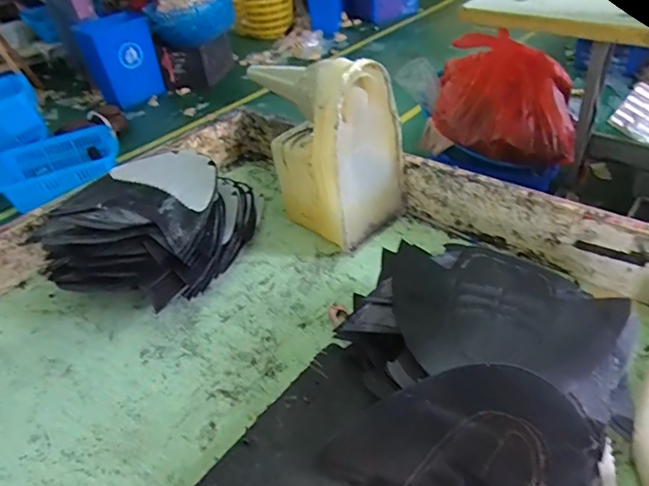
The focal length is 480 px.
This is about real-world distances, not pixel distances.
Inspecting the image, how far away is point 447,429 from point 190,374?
0.258 meters

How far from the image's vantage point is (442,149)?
1575 millimetres

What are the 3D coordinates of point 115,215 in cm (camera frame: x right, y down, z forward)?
(-22.5, -3.0, 52.7)

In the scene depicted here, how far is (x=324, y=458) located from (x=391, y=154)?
34.3 centimetres

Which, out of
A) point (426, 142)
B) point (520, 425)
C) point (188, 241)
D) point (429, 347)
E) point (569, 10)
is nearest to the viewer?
point (520, 425)

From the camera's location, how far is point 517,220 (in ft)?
1.657

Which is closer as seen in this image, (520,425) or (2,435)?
(520,425)

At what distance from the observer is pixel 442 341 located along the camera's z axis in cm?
36.7

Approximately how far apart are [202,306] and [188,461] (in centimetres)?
17.1

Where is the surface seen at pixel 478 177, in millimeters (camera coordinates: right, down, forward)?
(170, -72, 518)

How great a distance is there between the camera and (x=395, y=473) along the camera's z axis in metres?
0.322

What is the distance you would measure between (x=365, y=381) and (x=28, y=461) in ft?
0.979

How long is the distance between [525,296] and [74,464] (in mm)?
401

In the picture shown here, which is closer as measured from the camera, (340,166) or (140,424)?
(140,424)

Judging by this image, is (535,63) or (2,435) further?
(535,63)

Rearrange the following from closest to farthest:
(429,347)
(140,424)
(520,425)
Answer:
(520,425)
(429,347)
(140,424)

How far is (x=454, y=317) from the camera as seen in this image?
1.250 feet

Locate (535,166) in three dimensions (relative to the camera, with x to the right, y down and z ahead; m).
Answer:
(0.682, -0.248, 1.510)

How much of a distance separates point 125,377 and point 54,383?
0.247ft

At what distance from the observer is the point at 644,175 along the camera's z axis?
168.9cm

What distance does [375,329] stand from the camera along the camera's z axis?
38.7cm

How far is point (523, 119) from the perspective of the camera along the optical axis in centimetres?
141.6

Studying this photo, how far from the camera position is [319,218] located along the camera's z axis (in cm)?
56.2
